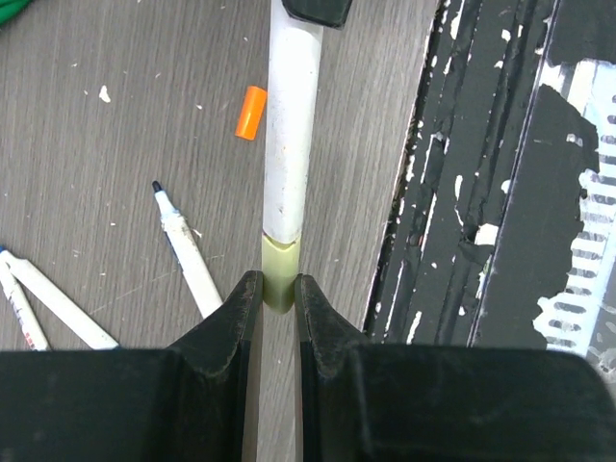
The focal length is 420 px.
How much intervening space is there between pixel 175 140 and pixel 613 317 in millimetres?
283

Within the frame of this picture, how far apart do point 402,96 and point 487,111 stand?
49mm

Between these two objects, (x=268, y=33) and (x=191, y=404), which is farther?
(x=268, y=33)

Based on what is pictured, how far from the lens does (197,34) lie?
0.25 meters

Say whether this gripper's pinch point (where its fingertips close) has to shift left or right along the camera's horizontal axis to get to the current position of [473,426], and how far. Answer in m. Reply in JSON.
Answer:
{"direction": "right", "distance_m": 0.025}

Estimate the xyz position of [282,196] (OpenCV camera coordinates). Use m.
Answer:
(-0.008, -0.010, 0.121)

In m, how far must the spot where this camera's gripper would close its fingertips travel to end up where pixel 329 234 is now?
0.11

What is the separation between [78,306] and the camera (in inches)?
10.63

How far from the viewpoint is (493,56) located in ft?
0.80

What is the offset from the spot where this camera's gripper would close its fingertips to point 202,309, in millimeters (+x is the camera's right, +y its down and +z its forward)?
(-54, 30, 107)

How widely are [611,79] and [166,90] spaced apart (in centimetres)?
25.7

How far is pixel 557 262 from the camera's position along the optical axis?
0.25 m

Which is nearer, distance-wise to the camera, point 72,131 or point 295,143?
point 295,143

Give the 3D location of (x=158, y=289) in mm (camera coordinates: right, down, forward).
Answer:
(-98, 38, 267)

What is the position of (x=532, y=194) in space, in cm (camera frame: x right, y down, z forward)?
(13.0, -2.1, 24.8)

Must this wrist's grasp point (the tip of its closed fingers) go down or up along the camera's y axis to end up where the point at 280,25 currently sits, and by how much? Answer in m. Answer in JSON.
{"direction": "up", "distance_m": 0.066}

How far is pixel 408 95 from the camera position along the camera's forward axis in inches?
9.78

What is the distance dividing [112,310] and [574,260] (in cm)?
28.9

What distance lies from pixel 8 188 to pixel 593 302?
0.38 m

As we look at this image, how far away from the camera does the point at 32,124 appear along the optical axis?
0.26m

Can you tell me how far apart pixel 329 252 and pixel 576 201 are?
14.4 cm

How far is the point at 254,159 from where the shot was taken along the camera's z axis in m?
0.26

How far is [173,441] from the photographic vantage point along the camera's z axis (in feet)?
0.14

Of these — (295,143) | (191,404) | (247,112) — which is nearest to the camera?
(191,404)

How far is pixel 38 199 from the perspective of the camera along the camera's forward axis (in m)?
0.26

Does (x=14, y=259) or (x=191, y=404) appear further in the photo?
(x=14, y=259)

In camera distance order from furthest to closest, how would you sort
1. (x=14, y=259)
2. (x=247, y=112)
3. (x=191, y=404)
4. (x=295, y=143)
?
(x=14, y=259), (x=247, y=112), (x=295, y=143), (x=191, y=404)
